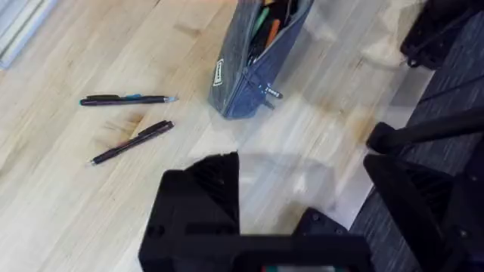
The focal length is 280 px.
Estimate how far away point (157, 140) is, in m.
0.424
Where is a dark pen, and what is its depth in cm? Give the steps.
Position in the image: (160, 128)
Edges: (90, 162), (171, 122)
Apparent span = √((171 - 90)² + (162 - 122)²) = 90 px
Physical span ≈ 13.3 cm
Depth = focal length · physical span / apparent span = 280 · 13.3 / 90 = 41.4 cm
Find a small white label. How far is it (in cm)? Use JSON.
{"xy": [217, 80], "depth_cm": 39.3}
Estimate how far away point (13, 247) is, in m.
0.397
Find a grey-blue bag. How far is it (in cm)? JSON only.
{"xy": [240, 89], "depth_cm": 35.8}
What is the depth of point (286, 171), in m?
0.425
